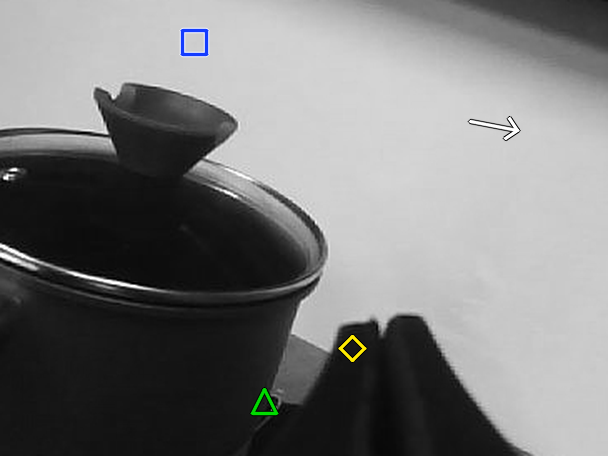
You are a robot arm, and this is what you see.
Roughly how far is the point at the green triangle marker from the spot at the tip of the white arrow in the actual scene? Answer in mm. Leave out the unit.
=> 264
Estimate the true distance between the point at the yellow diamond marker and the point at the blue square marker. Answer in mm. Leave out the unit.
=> 548
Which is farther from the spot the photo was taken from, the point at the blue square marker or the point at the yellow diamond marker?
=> point at the blue square marker
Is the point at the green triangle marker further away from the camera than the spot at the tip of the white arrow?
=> No
